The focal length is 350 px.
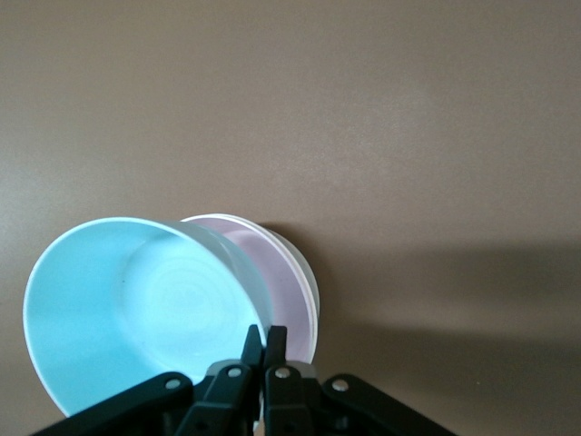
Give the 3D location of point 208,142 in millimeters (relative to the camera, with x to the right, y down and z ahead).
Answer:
(-62, -56, 256)

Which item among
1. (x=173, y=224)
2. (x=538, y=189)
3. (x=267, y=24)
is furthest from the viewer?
(x=267, y=24)

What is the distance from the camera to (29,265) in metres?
0.325

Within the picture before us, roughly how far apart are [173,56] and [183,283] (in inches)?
6.95

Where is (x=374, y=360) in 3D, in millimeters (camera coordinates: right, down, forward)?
(52, 89, 222)

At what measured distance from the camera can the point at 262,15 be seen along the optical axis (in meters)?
0.238

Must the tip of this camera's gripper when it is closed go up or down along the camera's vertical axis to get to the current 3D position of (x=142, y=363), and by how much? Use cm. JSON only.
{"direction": "down", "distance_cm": 1.9}

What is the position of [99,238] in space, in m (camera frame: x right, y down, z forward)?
(-0.092, 0.009, 0.166)

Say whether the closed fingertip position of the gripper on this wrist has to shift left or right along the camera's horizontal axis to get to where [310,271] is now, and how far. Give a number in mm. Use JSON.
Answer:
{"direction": "right", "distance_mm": 23}

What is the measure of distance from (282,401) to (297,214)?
5.77 inches

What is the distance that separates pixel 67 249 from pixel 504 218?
0.737ft

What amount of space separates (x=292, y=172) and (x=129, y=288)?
0.121 meters

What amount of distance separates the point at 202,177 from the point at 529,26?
21.9cm

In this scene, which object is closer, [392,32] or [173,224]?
[173,224]

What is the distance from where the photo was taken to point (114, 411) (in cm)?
9.8

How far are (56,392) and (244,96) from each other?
0.656 feet

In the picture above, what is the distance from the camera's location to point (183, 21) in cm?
25.9

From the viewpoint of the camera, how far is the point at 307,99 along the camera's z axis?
0.754ft

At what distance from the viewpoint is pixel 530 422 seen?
0.195m

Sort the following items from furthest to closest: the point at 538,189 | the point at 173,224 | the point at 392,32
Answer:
the point at 392,32 > the point at 538,189 > the point at 173,224

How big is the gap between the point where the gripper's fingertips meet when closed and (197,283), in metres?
0.053

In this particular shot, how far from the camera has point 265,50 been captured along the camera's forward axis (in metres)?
0.238

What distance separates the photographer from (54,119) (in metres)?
0.306

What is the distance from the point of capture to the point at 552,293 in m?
0.189

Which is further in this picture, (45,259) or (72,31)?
(72,31)

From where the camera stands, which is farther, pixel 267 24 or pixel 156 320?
pixel 267 24

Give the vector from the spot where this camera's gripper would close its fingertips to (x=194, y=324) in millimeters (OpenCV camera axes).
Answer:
(-43, -2, 27)
